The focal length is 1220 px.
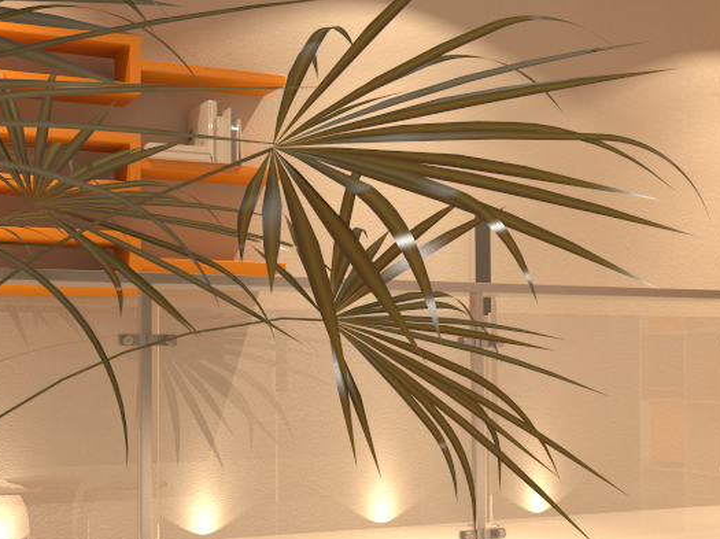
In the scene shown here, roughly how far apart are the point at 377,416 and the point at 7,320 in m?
1.04

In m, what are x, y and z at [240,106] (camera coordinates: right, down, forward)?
(-0.47, -0.64, 4.80)

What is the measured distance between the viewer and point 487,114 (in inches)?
209

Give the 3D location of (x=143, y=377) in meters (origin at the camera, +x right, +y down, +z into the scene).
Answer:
(-0.56, 0.28, 3.09)

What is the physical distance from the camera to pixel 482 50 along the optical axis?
17.5 feet

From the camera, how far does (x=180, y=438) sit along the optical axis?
310 centimetres

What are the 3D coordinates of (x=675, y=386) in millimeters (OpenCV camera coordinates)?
(993, 368, 3843)

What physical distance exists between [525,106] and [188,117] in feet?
5.17

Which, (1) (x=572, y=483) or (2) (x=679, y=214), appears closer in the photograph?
(1) (x=572, y=483)

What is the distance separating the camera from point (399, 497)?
3.37 metres

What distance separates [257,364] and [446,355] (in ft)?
1.91

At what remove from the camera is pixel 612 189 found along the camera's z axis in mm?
1684

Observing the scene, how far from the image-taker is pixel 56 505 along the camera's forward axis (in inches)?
116

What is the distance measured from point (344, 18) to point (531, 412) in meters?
2.12

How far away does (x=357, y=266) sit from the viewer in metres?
1.60

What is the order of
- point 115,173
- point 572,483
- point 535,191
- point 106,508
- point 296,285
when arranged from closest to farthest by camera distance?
point 535,191
point 296,285
point 106,508
point 572,483
point 115,173

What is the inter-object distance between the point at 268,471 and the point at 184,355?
384mm

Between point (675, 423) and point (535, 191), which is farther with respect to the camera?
point (675, 423)

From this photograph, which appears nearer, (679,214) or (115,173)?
(115,173)

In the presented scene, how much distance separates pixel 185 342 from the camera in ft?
10.3

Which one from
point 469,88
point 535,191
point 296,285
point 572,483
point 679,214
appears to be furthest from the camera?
point 679,214

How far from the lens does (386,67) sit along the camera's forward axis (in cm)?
511

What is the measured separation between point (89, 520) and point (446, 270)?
2494 mm
